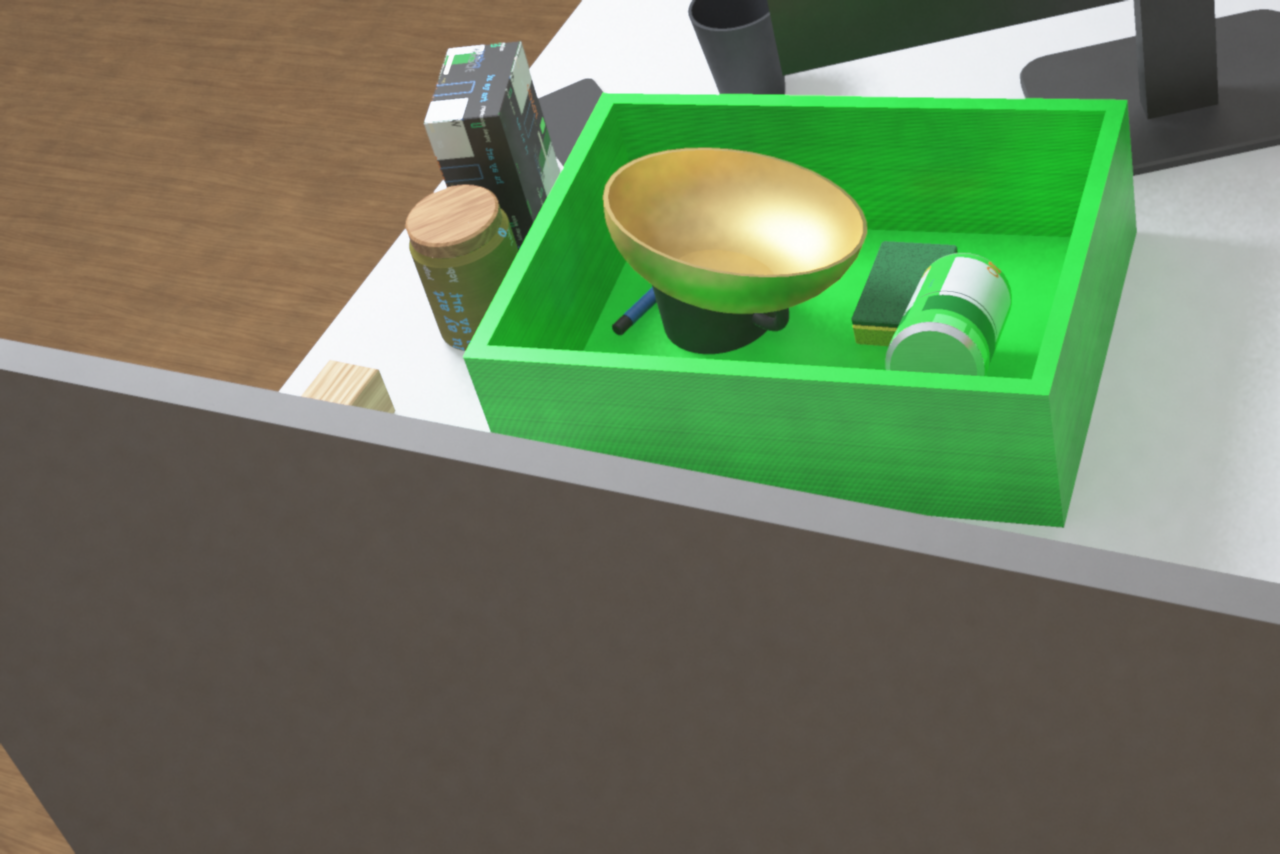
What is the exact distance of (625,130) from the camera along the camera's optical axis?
1.653 meters

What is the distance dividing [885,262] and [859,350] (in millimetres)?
73

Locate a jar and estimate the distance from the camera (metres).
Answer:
(460, 257), 1.581 metres

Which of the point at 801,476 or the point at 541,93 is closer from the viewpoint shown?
the point at 801,476

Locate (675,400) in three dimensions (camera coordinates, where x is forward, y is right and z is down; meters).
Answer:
(1.421, 0.024, -0.018)

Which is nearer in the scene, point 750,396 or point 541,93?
point 750,396

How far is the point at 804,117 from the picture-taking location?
1.589m

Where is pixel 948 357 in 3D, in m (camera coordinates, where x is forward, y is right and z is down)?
(1.399, 0.202, -0.045)

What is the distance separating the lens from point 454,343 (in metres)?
1.643

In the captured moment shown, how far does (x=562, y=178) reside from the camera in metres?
1.581

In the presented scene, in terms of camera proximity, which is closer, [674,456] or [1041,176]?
[674,456]

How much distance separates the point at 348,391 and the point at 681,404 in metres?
0.287

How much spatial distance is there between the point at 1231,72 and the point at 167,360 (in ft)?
5.715

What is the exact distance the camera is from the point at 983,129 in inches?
60.83

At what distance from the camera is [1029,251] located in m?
1.589

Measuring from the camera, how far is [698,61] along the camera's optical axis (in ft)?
6.130

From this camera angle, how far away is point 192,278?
122.98 inches

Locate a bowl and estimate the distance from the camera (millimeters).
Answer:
[732, 228], 1546 millimeters

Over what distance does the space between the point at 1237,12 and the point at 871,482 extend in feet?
1.982
